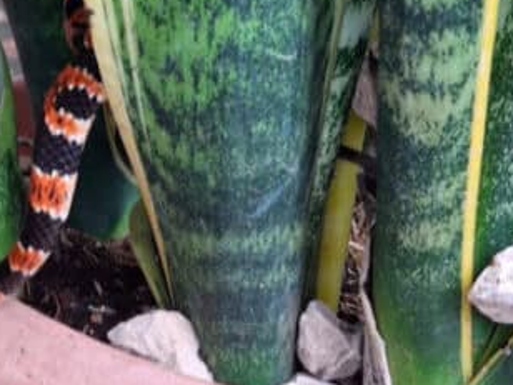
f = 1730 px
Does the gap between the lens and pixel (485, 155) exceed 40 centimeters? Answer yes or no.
yes
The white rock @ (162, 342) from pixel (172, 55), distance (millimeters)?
Roughly 125 millimeters.
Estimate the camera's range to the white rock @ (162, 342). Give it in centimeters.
Its depth is about 62.7 centimeters.
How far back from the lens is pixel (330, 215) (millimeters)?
It's 644 millimeters away.
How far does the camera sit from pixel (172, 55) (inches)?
21.3 inches, roughly.
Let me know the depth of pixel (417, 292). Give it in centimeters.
About 59.8 centimeters.
